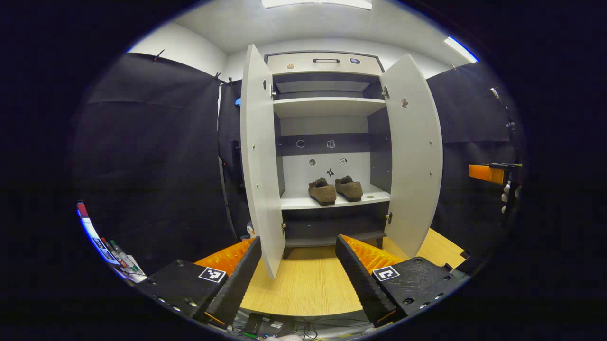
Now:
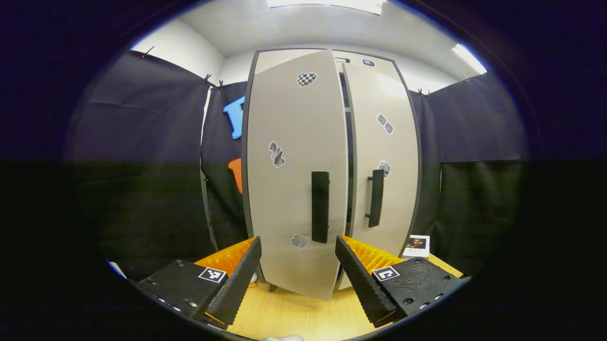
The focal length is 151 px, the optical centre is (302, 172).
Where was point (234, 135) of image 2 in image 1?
hidden
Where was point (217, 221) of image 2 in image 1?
[233, 202]
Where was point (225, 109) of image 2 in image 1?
[237, 102]
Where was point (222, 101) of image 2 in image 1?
[232, 95]
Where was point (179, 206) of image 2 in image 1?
[200, 188]
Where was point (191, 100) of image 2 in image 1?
[206, 95]
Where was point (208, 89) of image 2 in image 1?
[219, 86]
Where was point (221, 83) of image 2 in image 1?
[230, 80]
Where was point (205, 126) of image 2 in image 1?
[219, 117]
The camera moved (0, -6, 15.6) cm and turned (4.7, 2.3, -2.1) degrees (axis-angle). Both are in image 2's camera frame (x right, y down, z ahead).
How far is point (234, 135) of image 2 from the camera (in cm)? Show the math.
Same point in image 1: hidden, so can't triangulate
Depth by eye ≈ 91.7 cm
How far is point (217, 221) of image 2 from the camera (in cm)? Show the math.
Same point in image 1: (233, 202)
Lens distortion: too large to triangulate
Depth by eye ≈ 92.6 cm
